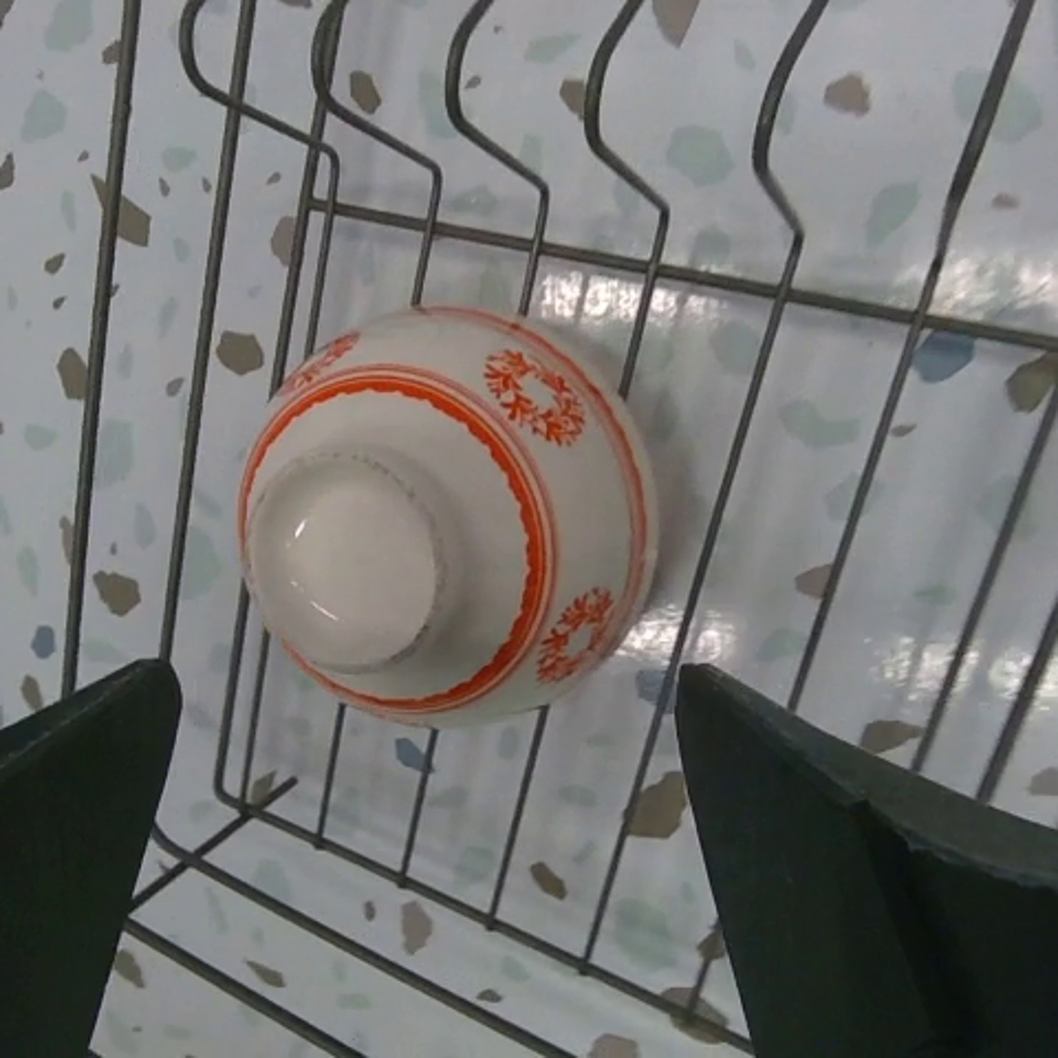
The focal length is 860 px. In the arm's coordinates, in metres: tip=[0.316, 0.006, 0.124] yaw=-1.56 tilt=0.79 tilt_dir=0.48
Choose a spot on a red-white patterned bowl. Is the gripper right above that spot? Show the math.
Red-white patterned bowl: at (450, 519)
Going straight down, the gripper lands at: (514, 622)
Offset right in the image ≈ -0.011 m
Offset up in the image ≈ 0.023 m
Image right, in the arm's axes = (cos(yaw), sin(yaw)) = (cos(-1.56), sin(-1.56)) = (0.011, -1.000)
Image up, in the arm's axes = (-sin(yaw), cos(yaw)) = (1.000, 0.011)
Move = offset right · image right + offset up · image up = -0.011 · (0.011, -1.000) + 0.023 · (1.000, 0.011) = (0.023, 0.011) m
Target = tip + move = (0.316, 0.006) + (0.023, 0.011) = (0.339, 0.017) m
Length of the move = √(0.023² + 0.011²) = 0.025 m
Lined up (within 0.02 m)? 0.025 ≥ 0.02, so no
